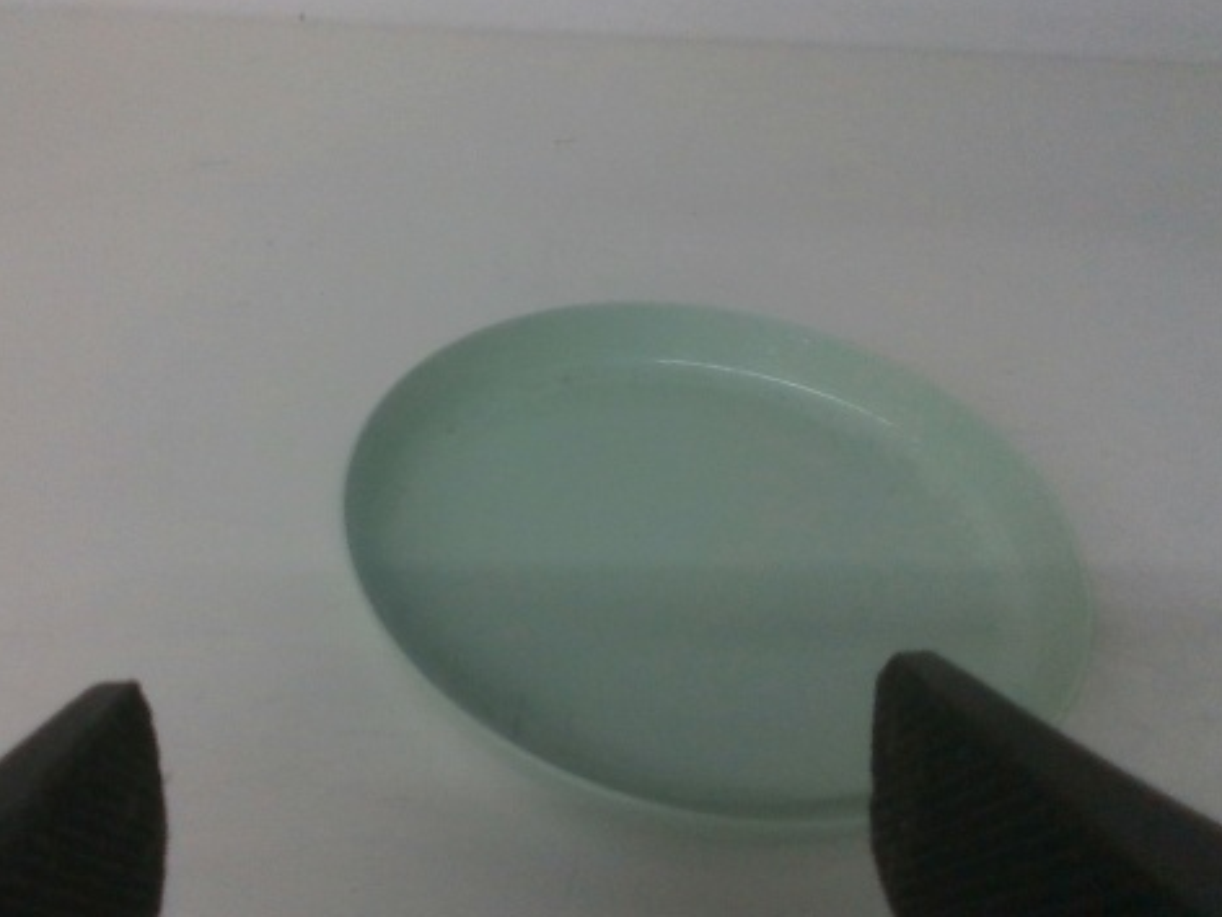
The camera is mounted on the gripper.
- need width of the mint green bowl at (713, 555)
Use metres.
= 0.181
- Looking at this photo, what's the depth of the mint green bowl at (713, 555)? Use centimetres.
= 30.3
